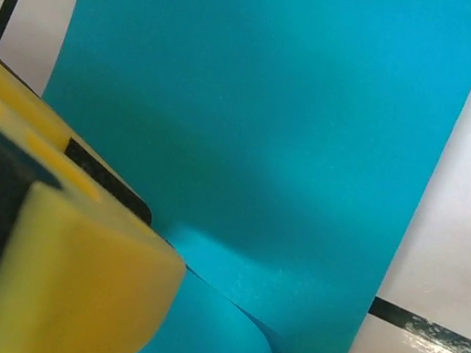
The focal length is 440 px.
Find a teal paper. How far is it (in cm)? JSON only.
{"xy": [278, 101], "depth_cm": 9.8}
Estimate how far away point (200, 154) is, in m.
0.10
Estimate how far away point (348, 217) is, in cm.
9.5
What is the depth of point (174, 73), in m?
0.10
